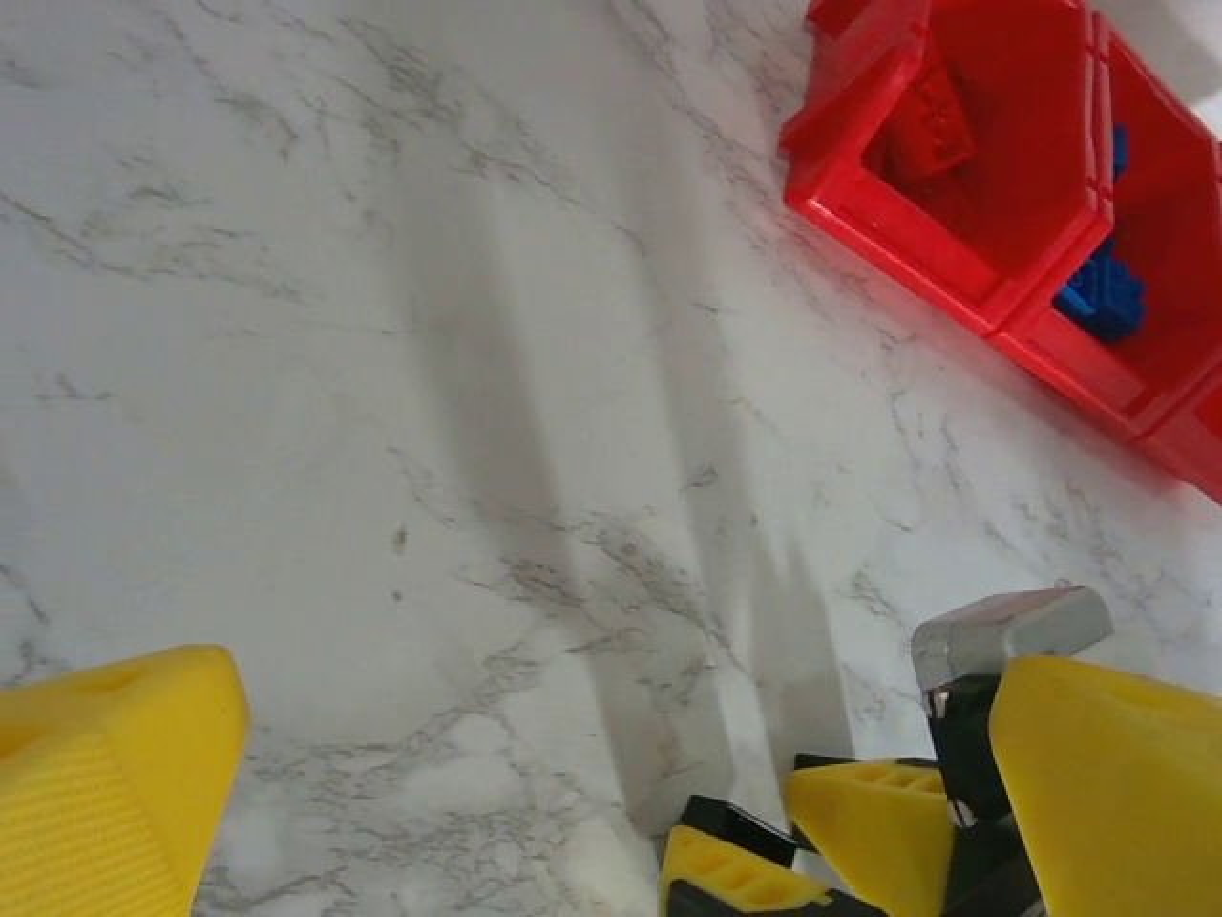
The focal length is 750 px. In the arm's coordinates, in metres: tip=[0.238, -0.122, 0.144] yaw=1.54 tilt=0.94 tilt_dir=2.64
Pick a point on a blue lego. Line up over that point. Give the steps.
Blue lego: pixel (1100, 297)
Spot straight below the gripper: (362, 678)
Error right in the picture ≈ 0.348 m
Error up in the picture ≈ 0.194 m
Picture right, in the arm's axes = (cos(yaw), sin(yaw)) = (cos(1.54), sin(1.54)) = (0.031, 1.000)
Picture up, in the arm's axes = (-sin(yaw), cos(yaw)) = (-1.000, 0.031)
Move = error right × picture right + error up × picture up = 0.348 × (0.031, 1.000) + 0.194 × (-1.000, 0.031) = (-0.183, 0.354) m
Goal = tip + move = (0.238, -0.122) + (-0.183, 0.354) = (0.055, 0.232) m
Distance to move = √((-0.183)² + 0.354²) = 0.399 m
Lined up to begin with (within 0.02 m)? 0.399 ≥ 0.02, so no
